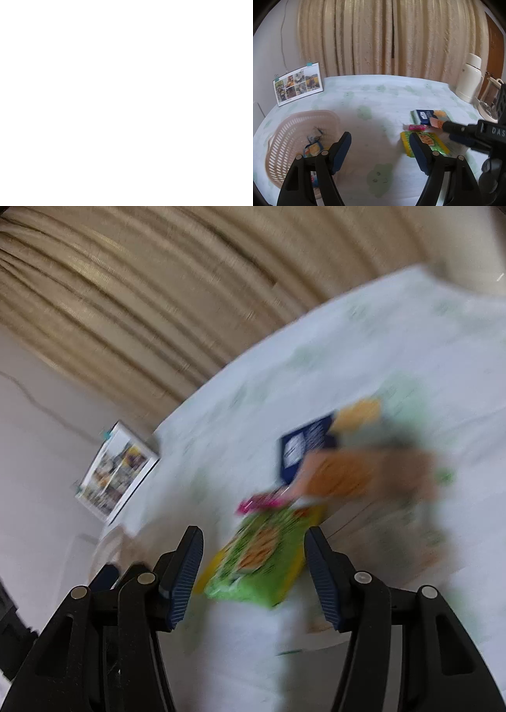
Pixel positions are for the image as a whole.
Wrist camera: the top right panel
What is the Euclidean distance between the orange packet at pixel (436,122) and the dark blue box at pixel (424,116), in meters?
0.044
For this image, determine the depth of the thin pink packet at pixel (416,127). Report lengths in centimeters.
21.8
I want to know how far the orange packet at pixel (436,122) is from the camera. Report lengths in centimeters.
20.9
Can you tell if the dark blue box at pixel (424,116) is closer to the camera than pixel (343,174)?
No.
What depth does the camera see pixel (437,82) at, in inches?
17.8
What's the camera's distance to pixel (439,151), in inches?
5.4
